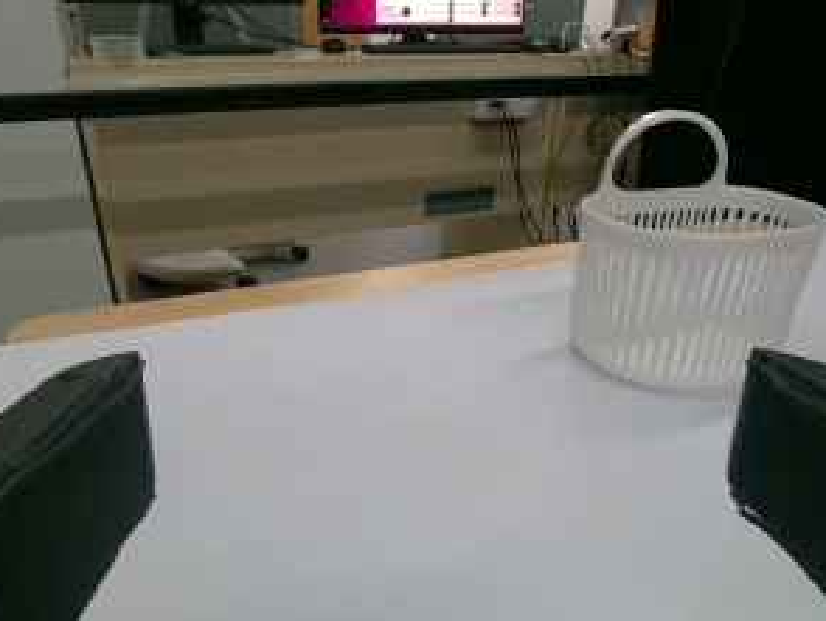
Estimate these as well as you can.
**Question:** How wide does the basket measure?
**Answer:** Roughly 12.2 centimeters

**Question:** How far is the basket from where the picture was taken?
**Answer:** Roughly 30.4 centimeters

